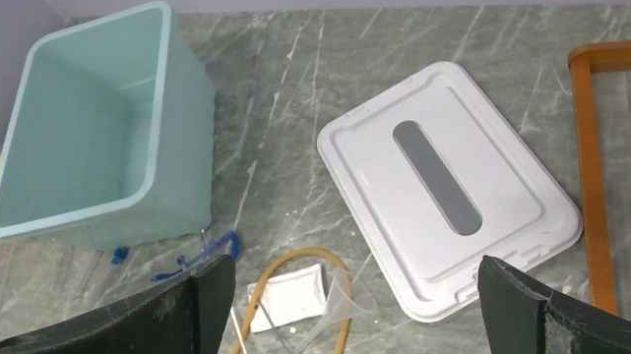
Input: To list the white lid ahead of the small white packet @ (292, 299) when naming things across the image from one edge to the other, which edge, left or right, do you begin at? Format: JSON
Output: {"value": "right"}
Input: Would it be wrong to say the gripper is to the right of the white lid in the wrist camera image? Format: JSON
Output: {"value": "yes"}
